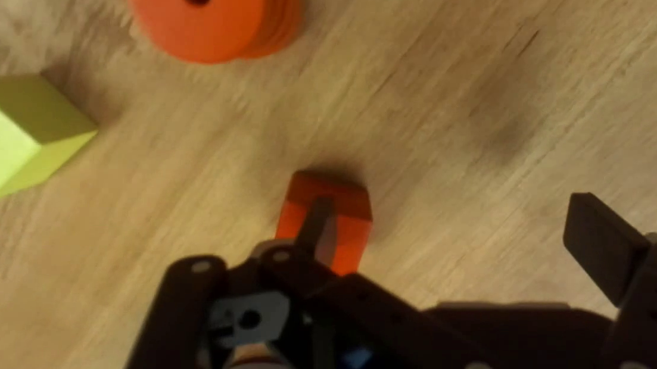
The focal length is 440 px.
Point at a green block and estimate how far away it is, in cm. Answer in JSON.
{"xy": [39, 130], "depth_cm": 14.5}
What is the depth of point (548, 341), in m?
0.086
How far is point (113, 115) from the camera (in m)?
0.168
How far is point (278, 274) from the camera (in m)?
0.107
